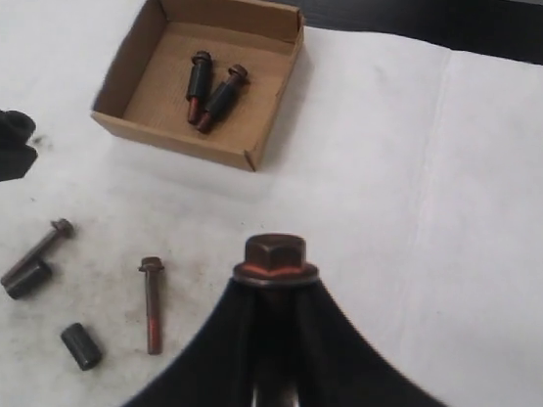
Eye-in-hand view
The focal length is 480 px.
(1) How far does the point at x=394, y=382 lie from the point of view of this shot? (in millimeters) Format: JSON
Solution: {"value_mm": 75}
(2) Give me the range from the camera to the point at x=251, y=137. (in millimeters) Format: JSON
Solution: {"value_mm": 442}
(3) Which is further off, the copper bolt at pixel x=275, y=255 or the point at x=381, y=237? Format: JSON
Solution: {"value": "point at x=381, y=237"}
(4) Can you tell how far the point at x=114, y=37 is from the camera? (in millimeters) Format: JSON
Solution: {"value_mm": 507}
